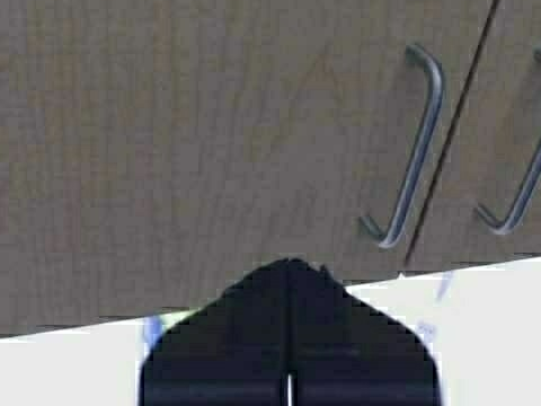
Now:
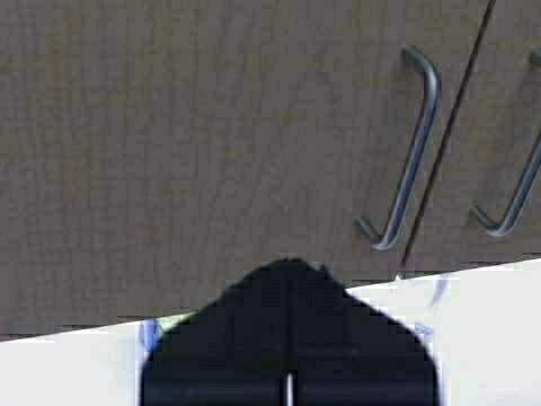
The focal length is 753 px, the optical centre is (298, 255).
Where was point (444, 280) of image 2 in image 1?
[447, 279]
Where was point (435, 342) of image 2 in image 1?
[435, 342]
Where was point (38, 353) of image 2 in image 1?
[43, 351]
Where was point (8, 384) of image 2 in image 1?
[13, 382]
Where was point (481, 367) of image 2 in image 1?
[486, 366]
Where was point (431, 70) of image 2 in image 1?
[435, 68]
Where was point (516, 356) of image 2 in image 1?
[521, 356]
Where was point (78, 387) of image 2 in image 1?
[82, 385]
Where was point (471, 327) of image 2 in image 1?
[476, 326]
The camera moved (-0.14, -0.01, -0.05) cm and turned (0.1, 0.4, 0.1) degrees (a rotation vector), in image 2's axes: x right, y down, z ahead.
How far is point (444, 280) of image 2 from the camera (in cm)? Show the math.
In image 1: (447, 279)
Lens distortion: small
Corrected for the turn = (447, 279) rotated by (-0.1, -0.4, -0.1) degrees = (442, 280)
Disparity in x = 442 - 444 = -2 px, too small to triangulate
Depth ≈ 94.4 cm
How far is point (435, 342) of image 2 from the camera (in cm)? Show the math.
In image 1: (435, 342)
Lens distortion: small
Corrected for the turn = (435, 342) rotated by (-0.1, -0.4, -0.1) degrees = (430, 343)
Disparity in x = 430 - 435 = -5 px, too small to triangulate
Depth ≈ 85.2 cm
